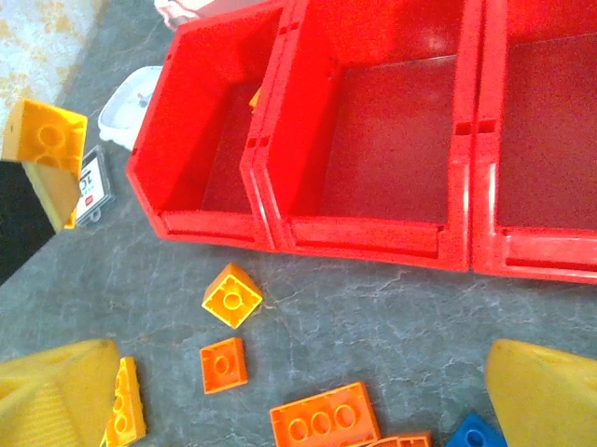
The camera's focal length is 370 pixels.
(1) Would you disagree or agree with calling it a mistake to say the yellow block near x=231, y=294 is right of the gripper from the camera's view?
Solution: agree
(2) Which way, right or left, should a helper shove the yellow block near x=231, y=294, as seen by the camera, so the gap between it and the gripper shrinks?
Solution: right
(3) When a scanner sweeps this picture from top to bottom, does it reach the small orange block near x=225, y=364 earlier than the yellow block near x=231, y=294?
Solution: no
